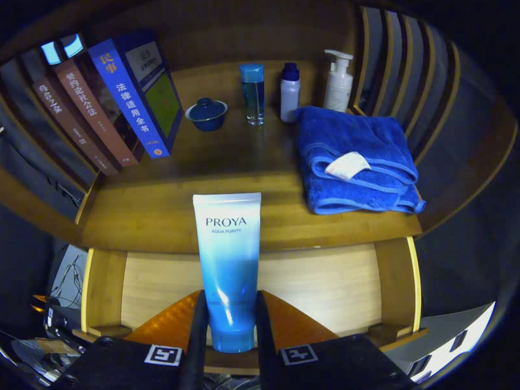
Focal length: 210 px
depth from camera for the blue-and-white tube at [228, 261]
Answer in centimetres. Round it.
Approx. 11 cm
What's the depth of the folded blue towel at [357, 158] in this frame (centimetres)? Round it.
Approx. 21 cm
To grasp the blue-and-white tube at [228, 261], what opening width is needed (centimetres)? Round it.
Approx. 3 cm
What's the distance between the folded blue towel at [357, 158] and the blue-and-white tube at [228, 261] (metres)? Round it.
Approx. 0.20 m
